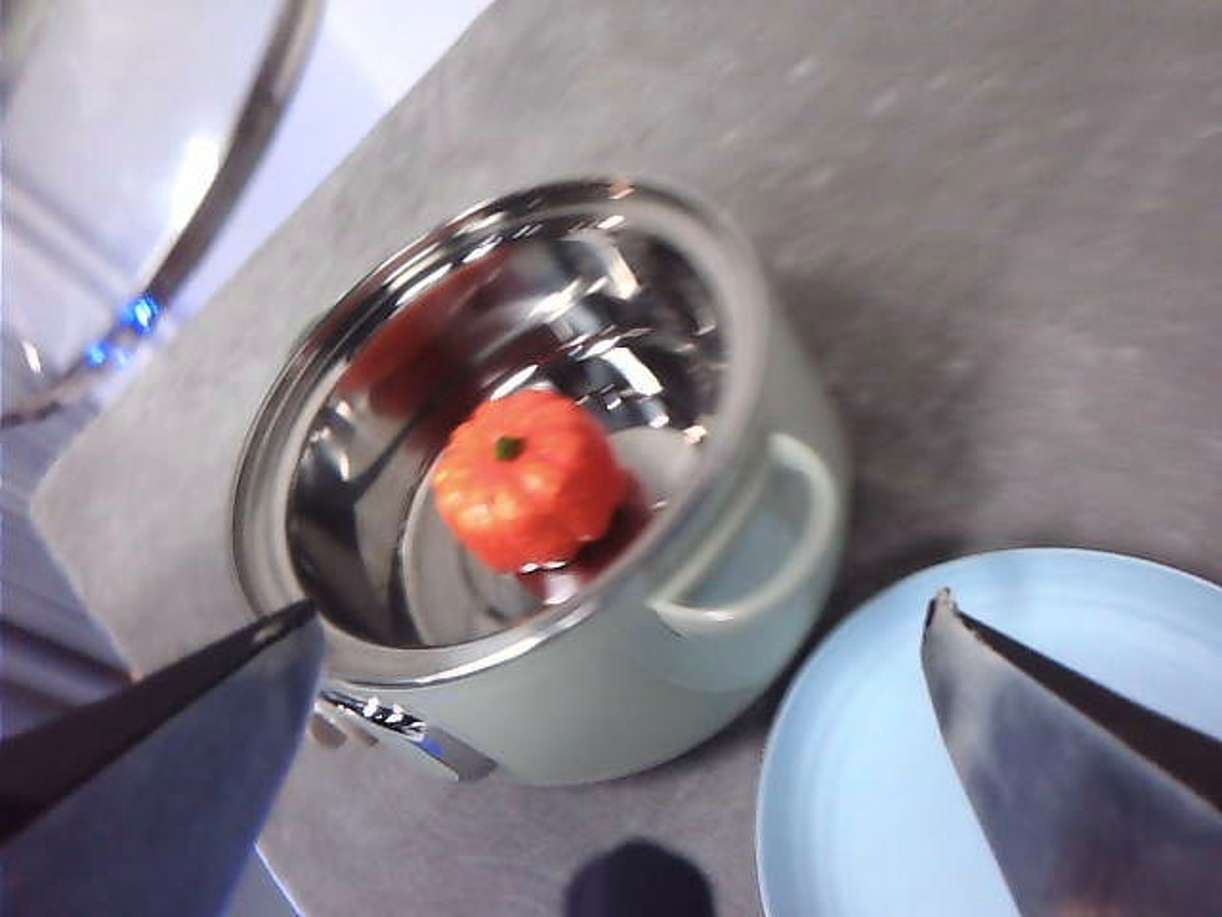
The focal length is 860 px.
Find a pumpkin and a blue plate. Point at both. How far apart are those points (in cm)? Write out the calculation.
Pumpkin: at (527, 478), depth ≈ 34.3 cm
Blue plate: at (867, 830), depth ≈ 5.5 cm
Offset in the image plane ≈ 5.7 cm
Depth offset = 34.3 − 5.5 = 28.8 cm
Straight-line distance = √(offset in the image plane² + depth offset²) = √(5.7² + 28.8²) = 29.4 cm
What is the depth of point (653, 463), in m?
0.441
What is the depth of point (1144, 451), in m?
0.349
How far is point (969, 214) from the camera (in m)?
0.455
